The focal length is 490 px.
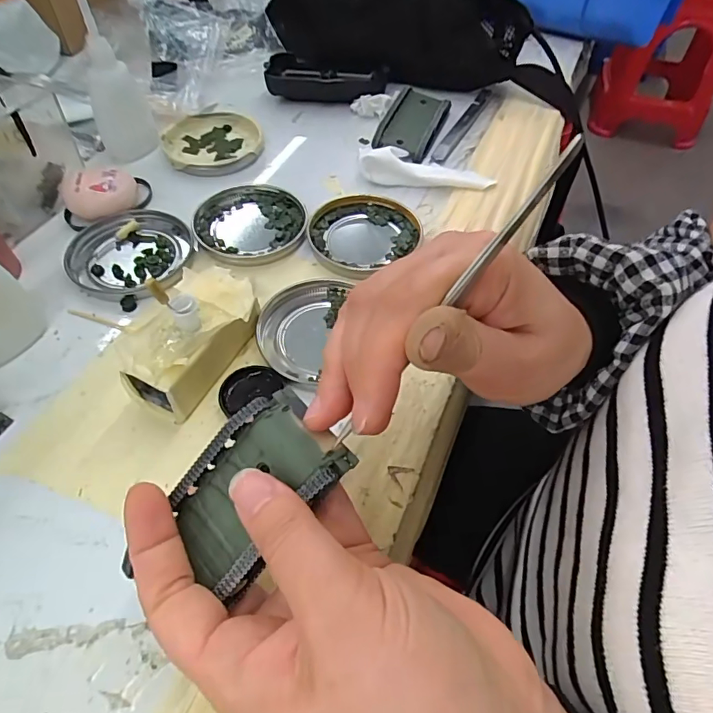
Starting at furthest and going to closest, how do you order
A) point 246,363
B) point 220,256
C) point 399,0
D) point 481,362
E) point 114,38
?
1. point 114,38
2. point 399,0
3. point 220,256
4. point 246,363
5. point 481,362

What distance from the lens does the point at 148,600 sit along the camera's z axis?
162mm

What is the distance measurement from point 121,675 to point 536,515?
0.219 metres

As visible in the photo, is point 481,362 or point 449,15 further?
point 449,15

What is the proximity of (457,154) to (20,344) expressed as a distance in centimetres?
35.2

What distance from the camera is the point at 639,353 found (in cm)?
21.0

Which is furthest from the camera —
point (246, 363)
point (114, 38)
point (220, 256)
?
point (114, 38)

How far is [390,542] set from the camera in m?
0.227

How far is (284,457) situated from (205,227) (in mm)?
230

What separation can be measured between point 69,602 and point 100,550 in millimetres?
22

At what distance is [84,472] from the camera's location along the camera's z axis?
0.243m

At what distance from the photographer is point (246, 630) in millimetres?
149

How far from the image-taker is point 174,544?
17.2 cm

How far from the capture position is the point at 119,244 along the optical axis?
1.113ft

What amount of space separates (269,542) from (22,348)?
224mm

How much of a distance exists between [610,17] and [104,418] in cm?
62.1

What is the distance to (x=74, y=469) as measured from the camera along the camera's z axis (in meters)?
0.243

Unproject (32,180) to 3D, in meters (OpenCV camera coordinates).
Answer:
(-0.227, -0.123, 0.343)

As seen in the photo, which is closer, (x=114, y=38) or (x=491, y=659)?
(x=491, y=659)

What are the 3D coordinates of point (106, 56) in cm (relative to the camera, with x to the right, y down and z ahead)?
(-18.1, -21.6, 35.2)

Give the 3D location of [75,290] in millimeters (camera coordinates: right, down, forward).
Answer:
(-178, -42, 310)

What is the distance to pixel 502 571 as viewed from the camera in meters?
0.327

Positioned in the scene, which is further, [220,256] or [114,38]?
[114,38]
